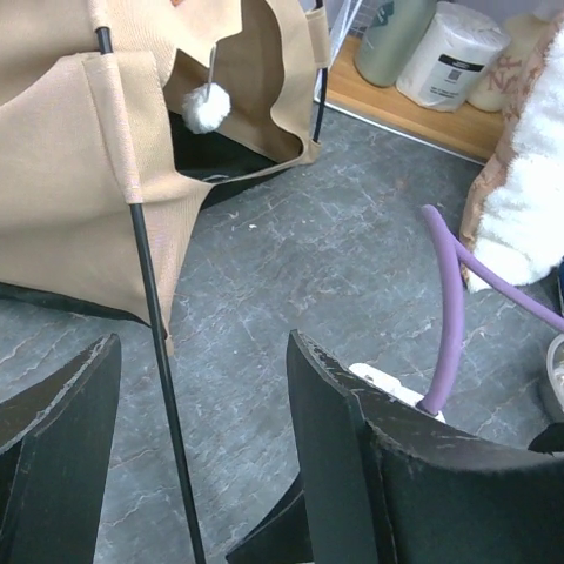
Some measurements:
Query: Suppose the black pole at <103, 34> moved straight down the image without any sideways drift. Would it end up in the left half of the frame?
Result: Yes
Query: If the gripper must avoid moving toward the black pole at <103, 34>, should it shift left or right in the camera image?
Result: Right
